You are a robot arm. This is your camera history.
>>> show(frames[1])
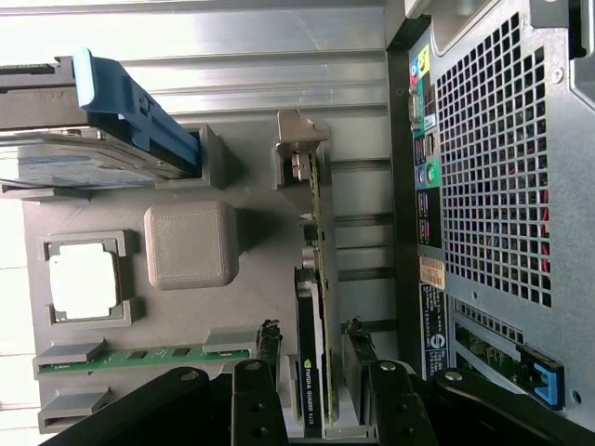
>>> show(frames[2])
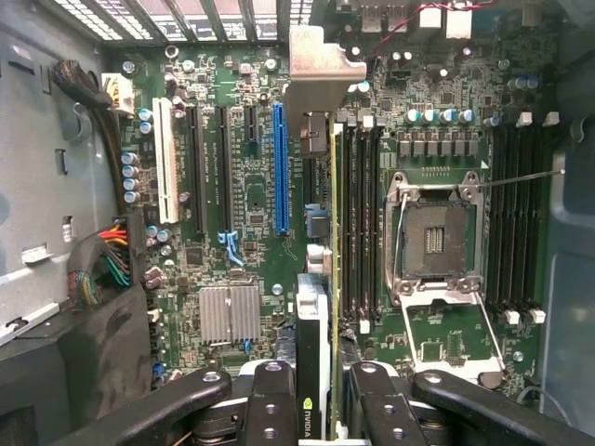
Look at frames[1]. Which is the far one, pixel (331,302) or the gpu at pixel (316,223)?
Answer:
Pixel (331,302) is further.
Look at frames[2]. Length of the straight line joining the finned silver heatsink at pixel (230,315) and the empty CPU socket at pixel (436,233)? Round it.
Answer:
Just about 17 cm.
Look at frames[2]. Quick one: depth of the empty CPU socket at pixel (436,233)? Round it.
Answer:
It's roughly 28 cm from the lens.
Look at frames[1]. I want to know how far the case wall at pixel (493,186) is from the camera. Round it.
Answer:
Approximately 16 cm.
